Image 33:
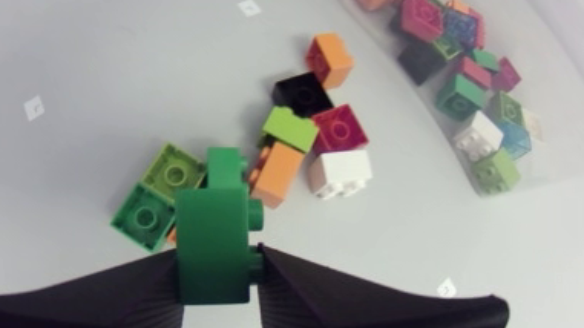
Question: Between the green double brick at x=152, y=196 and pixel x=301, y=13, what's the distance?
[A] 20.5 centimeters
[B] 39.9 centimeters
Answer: A

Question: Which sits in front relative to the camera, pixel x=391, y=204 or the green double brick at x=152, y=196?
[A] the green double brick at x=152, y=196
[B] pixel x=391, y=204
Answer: A

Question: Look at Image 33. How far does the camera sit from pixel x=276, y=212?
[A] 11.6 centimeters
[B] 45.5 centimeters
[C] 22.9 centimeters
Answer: C

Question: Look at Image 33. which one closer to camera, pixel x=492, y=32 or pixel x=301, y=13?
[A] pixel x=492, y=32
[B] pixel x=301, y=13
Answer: A

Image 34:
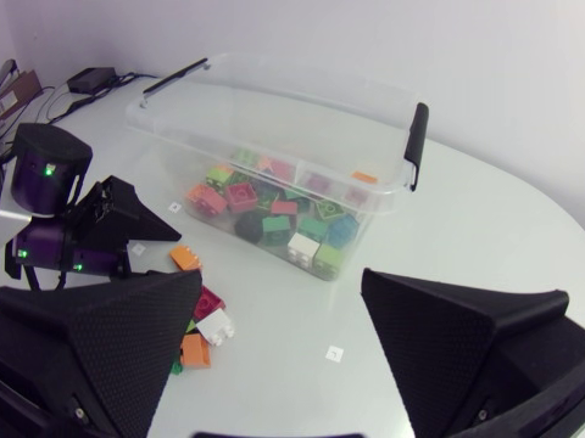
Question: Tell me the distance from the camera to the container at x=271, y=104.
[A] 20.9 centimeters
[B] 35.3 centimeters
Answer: B

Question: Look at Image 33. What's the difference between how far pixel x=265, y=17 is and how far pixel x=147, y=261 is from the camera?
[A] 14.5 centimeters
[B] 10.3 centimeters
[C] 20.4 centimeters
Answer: C

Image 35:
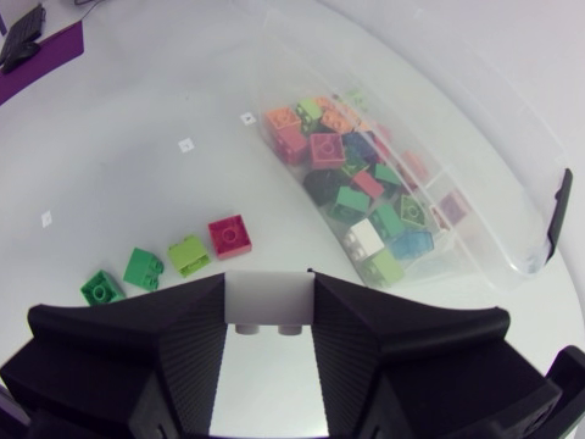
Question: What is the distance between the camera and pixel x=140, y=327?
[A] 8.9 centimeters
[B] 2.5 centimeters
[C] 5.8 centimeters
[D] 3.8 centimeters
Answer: D

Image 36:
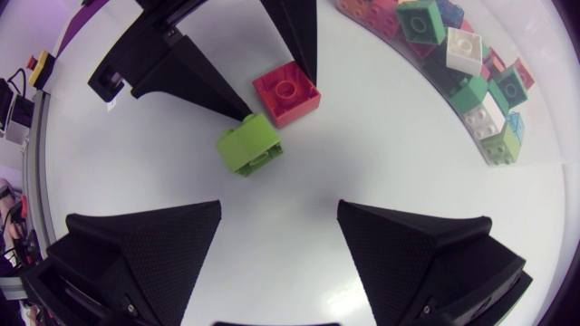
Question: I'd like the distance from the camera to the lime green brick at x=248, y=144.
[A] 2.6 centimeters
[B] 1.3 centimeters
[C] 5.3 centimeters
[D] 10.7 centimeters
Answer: D

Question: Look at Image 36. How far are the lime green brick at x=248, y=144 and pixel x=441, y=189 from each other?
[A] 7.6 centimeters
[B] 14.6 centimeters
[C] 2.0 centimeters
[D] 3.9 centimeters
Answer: B

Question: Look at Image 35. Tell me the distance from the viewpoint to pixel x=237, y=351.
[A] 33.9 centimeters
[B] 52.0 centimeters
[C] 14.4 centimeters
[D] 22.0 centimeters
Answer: D

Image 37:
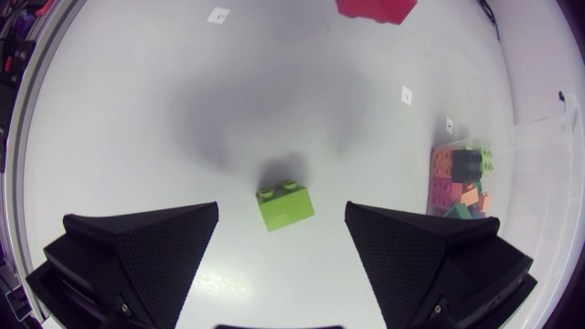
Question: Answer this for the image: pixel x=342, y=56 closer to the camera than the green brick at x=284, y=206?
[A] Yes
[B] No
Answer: B

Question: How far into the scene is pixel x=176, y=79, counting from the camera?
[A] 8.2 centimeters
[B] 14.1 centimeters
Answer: B

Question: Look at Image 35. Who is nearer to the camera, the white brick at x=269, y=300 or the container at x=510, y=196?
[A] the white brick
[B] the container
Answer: A

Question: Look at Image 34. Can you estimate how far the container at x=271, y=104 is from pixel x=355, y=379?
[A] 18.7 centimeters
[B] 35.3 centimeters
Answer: B

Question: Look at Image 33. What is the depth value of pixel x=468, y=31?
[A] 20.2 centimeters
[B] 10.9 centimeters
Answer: A

